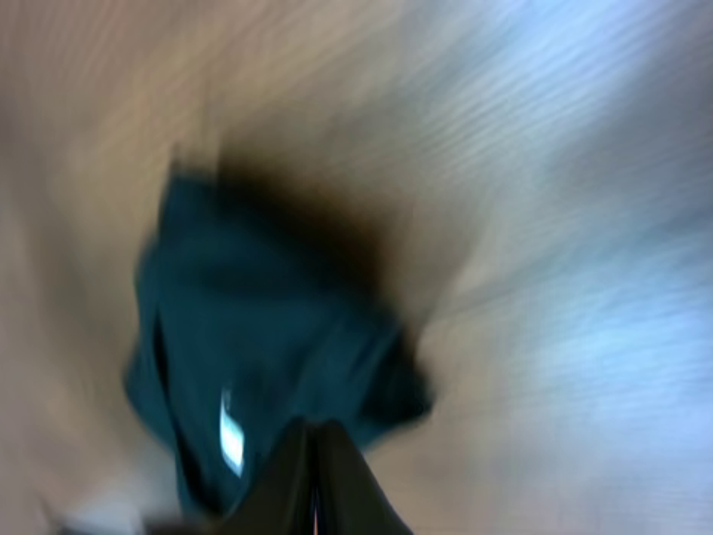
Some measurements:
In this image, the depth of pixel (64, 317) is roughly 17in.
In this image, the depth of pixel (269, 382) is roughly 10in.
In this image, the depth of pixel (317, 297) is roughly 9in.
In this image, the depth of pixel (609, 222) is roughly 7in.
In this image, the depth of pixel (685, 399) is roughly 8in.
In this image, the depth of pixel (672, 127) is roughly 6in.
